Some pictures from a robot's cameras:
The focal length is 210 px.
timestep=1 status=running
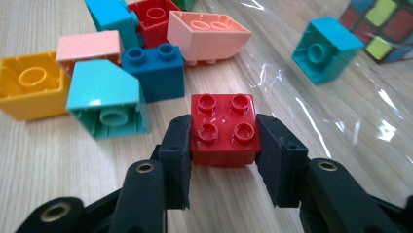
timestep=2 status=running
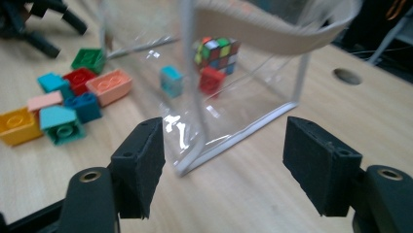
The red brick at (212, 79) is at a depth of 11.4 in.
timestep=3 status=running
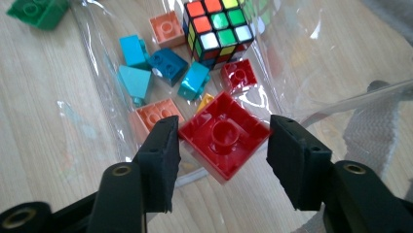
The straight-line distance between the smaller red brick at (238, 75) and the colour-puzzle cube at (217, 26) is 2.5 in.
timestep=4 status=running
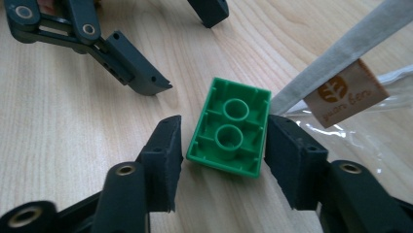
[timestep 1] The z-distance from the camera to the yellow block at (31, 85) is 4.3 in.
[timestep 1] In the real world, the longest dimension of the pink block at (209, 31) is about 2.1 in.
